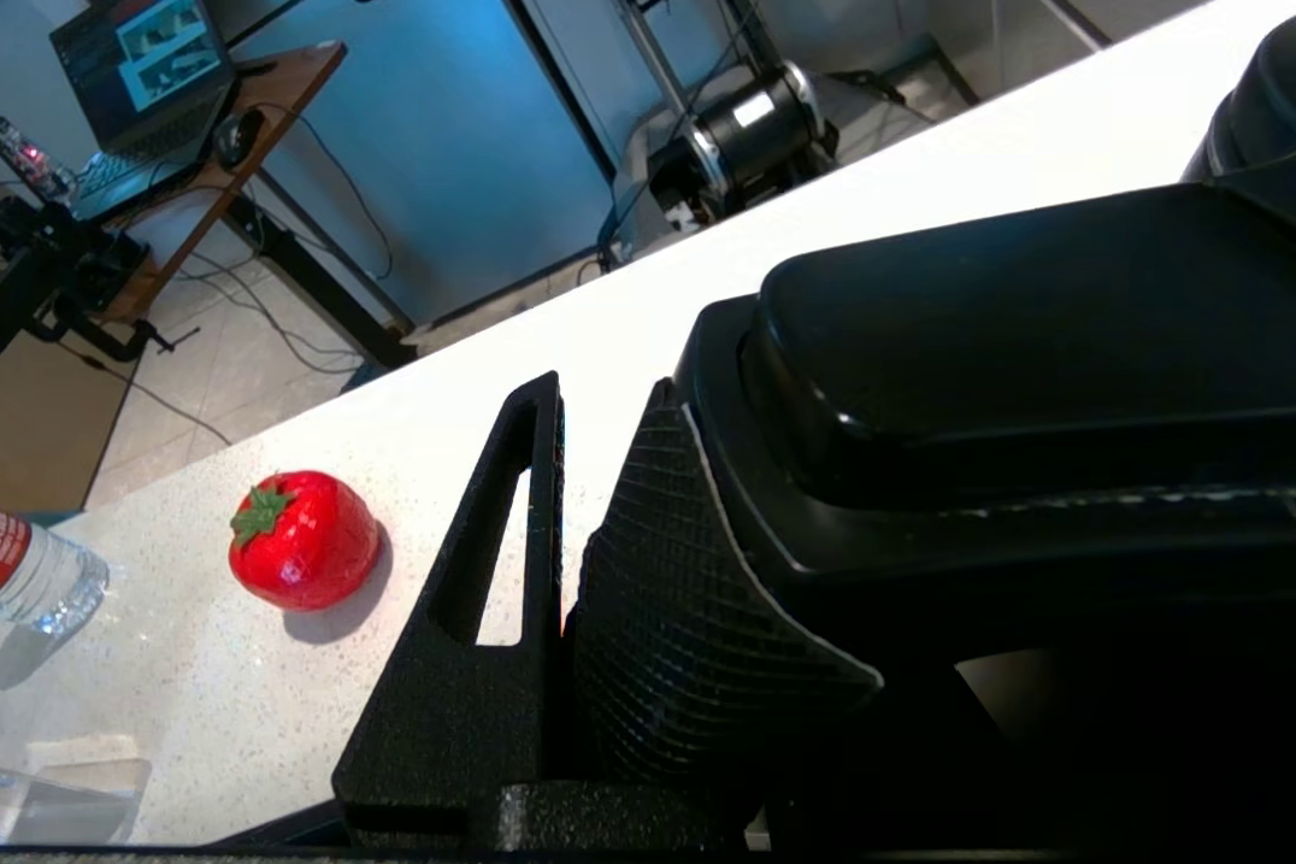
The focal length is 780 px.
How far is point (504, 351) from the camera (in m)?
0.491
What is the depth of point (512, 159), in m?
1.677
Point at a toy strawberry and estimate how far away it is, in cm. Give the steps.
Position in the image: (304, 539)
Edges: (241, 503), (366, 580)
Size in pixels = √((366 - 241)² + (580 - 503)²) = 147 px
Actual size ≈ 8.0 cm
Distance = focal length · actual size / size in pixels = 780 · 8.0 / 147 = 42.4 cm
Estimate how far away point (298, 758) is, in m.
0.397
